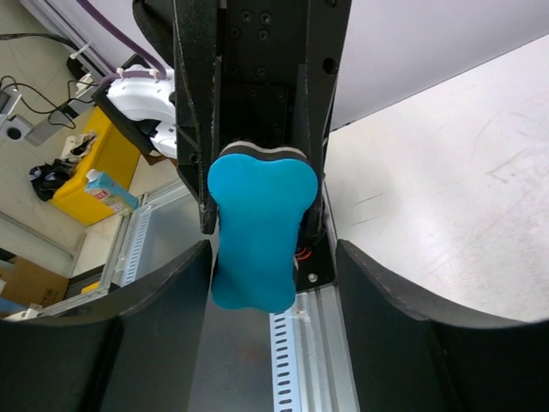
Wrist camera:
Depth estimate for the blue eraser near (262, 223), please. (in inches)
4.9 in

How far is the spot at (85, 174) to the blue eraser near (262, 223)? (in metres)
3.105 m

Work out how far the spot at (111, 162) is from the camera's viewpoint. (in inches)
117.7 in

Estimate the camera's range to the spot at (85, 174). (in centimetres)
277.8 cm

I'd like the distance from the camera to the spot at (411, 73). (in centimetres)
68.1 cm

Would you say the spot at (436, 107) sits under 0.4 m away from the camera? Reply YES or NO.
NO

